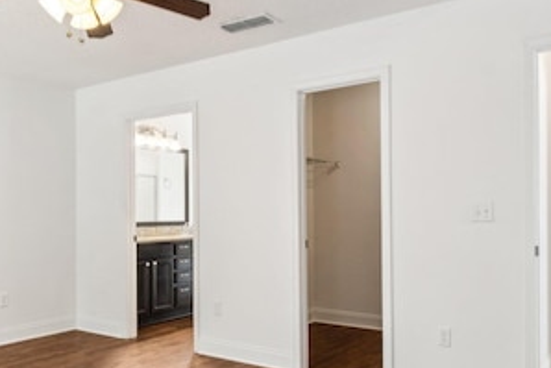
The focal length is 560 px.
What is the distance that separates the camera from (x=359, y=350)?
479cm

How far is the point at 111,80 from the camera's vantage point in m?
5.31

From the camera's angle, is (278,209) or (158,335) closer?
(278,209)

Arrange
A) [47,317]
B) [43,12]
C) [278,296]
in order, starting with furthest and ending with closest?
1. [47,317]
2. [278,296]
3. [43,12]

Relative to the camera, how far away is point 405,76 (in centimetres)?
378

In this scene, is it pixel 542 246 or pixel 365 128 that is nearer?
pixel 542 246

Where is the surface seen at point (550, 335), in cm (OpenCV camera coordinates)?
(194, 110, 419)

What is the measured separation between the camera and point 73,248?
5.52m

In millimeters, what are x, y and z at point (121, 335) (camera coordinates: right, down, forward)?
(-1484, 1452, 5131)

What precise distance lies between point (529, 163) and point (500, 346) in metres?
1.07

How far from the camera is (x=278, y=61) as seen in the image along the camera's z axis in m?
4.31

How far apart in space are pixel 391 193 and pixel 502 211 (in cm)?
68

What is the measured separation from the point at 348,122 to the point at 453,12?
2387 millimetres

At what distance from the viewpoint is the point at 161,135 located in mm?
6830

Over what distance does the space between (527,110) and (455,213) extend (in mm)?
705

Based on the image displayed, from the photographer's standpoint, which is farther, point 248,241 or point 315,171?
point 315,171

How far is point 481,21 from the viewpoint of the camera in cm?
352

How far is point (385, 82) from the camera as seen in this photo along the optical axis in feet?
12.6

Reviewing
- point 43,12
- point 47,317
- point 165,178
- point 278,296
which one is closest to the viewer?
point 43,12

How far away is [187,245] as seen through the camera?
6216 mm

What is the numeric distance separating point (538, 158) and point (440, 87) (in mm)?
703

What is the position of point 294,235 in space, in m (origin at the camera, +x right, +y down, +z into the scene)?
(0.13, 0.39, 4.18)

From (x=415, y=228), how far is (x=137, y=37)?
7.70ft
